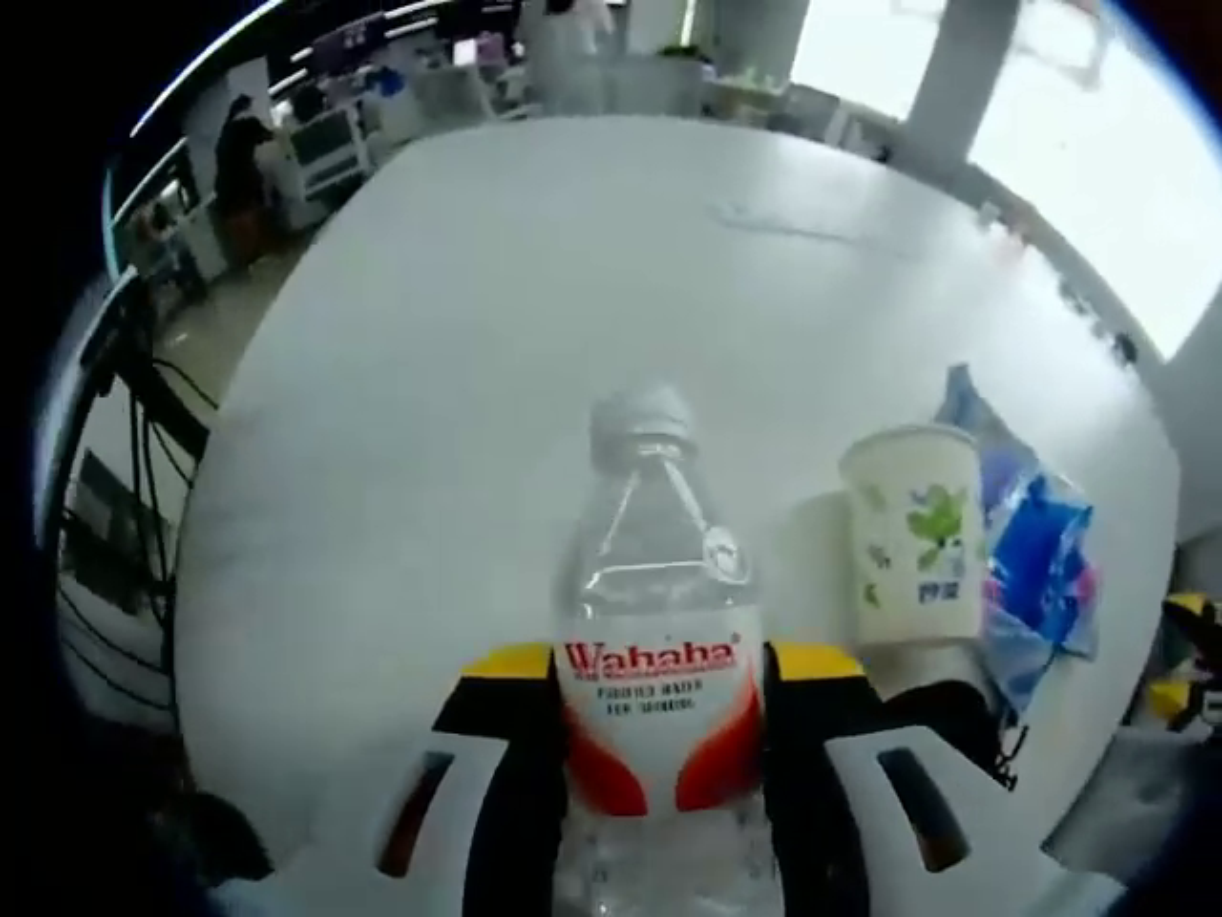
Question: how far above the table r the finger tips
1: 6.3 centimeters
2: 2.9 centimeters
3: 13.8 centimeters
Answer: 2: 2.9 centimeters

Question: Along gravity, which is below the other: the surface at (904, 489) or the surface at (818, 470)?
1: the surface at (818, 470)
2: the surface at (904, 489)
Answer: 1: the surface at (818, 470)

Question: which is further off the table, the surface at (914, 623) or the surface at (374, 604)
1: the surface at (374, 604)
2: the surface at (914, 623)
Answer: 2: the surface at (914, 623)

